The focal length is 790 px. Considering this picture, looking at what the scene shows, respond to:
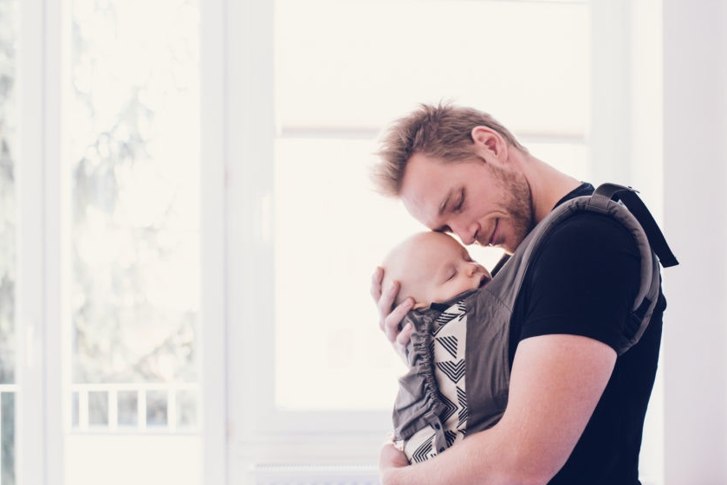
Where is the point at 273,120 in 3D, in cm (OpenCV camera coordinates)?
(-32, -43, 284)

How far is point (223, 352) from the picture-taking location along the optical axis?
2799 mm

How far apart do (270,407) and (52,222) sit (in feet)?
3.34

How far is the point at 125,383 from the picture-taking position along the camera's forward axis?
431cm

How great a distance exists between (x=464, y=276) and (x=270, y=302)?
1.70 metres

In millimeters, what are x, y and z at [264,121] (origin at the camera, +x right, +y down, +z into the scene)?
(-349, -428, 2838)

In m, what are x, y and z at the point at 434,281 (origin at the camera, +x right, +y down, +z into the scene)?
(0.11, 0.06, 1.20)

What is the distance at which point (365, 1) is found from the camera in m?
2.88

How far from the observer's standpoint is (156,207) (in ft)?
10.0

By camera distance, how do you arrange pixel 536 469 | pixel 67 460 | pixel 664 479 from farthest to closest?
pixel 67 460, pixel 664 479, pixel 536 469

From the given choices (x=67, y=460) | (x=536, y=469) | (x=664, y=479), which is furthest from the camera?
(x=67, y=460)

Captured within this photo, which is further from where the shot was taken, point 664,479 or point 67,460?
point 67,460

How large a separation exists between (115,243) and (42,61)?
695mm

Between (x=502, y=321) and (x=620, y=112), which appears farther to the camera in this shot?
(x=620, y=112)

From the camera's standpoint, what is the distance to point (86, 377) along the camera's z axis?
13.5 ft

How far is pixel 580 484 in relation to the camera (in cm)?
95

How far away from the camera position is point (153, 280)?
10.1ft

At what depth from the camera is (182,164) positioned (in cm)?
304

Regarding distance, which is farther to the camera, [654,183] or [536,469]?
[654,183]

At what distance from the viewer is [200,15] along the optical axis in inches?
112

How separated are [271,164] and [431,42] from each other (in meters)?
0.73

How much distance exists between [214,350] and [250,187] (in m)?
0.59

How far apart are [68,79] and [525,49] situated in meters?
1.66
